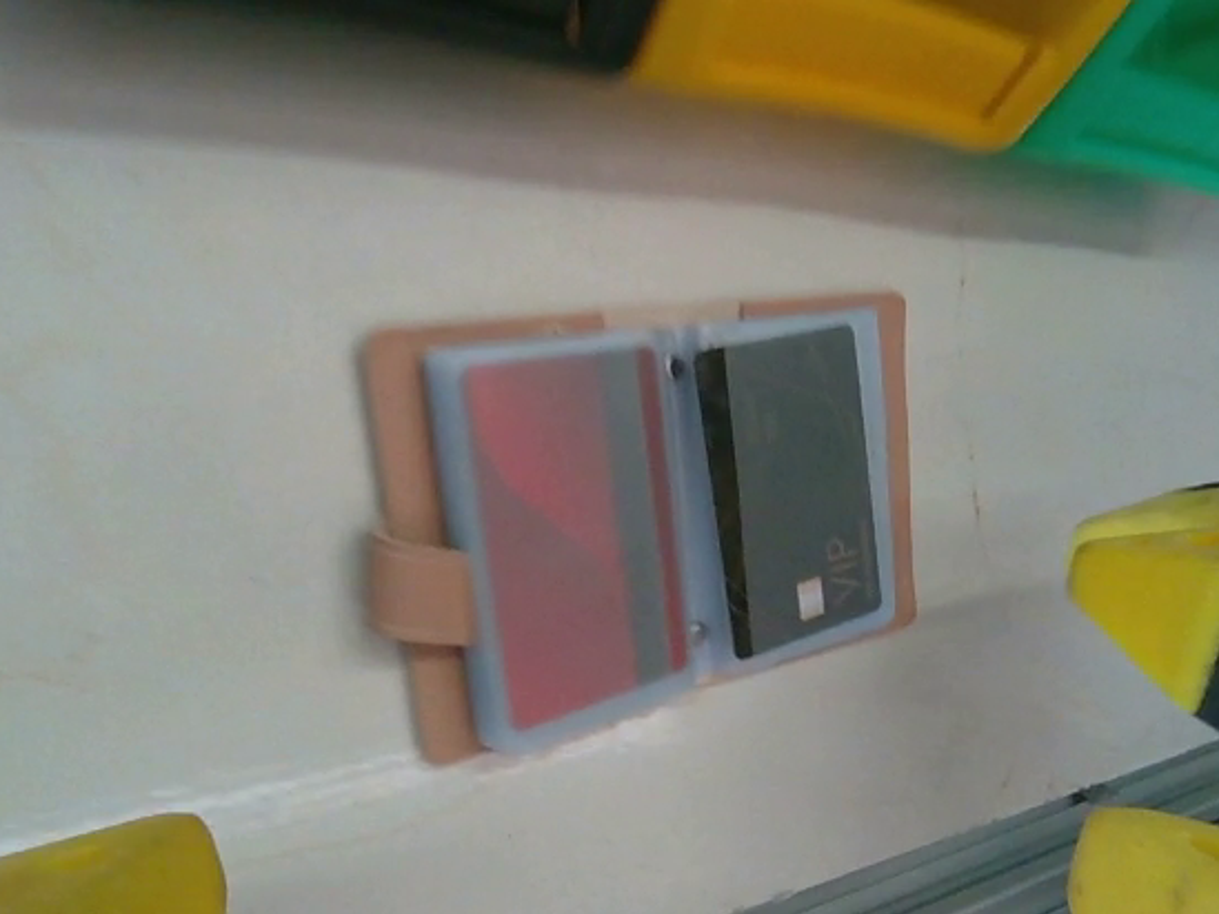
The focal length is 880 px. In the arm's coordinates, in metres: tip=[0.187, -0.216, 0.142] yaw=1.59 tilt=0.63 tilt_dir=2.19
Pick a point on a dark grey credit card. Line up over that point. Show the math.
Dark grey credit card: pixel (784, 420)
Where the gripper would land: (364, 634)
Error right in the image ≈ 0.112 m
Error up in the image ≈ 0.048 m
Image right, in the arm's axes = (cos(yaw), sin(yaw)) = (cos(1.59), sin(1.59)) = (-0.019, 1.000)
Image up, in the arm's axes = (-sin(yaw), cos(yaw)) = (-1.000, -0.019)
Move = error right × image right + error up × image up = 0.112 × (-0.019, 1.000) + 0.048 × (-1.000, -0.019) = (-0.050, 0.111) m
Goal = tip + move = (0.187, -0.216) + (-0.050, 0.111) = (0.137, -0.105) m
Length of the move = √((-0.050)² + 0.111²) = 0.122 m
Already lined up (within 0.02 m)? 0.122 ≥ 0.02, so no
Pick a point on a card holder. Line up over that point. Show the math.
Card holder: pixel (551, 597)
Where the gripper would land: (364, 634)
Error right in the image ≈ 0.041 m
Error up in the image ≈ 0.006 m
Image right, in the arm's axes = (cos(yaw), sin(yaw)) = (cos(1.59), sin(1.59)) = (-0.019, 1.000)
Image up, in the arm's axes = (-sin(yaw), cos(yaw)) = (-1.000, -0.019)
Move = error right × image right + error up × image up = 0.041 × (-0.019, 1.000) + 0.006 × (-1.000, -0.019) = (-0.007, 0.041) m
Goal = tip + move = (0.187, -0.216) + (-0.007, 0.041) = (0.180, -0.175) m
Length of the move = √((-0.007)² + 0.041²) = 0.042 m
Already lined up (within 0.02 m)? 0.042 ≥ 0.02, so no
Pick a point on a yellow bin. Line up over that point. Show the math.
Yellow bin: pixel (955, 72)
Where the gripper would land: (364, 634)
Error right in the image ≈ 0.138 m
Error up in the image ≈ 0.132 m
Image right, in the arm's axes = (cos(yaw), sin(yaw)) = (cos(1.59), sin(1.59)) = (-0.019, 1.000)
Image up, in the arm's axes = (-sin(yaw), cos(yaw)) = (-1.000, -0.019)
Move = error right × image right + error up × image up = 0.138 × (-0.019, 1.000) + 0.132 × (-1.000, -0.019) = (-0.135, 0.135) m
Goal = tip + move = (0.187, -0.216) + (-0.135, 0.135) = (0.052, -0.081) m
Length of the move = √((-0.135)² + 0.135²) = 0.191 m
Already lined up (within 0.02 m)? 0.191 ≥ 0.02, so no
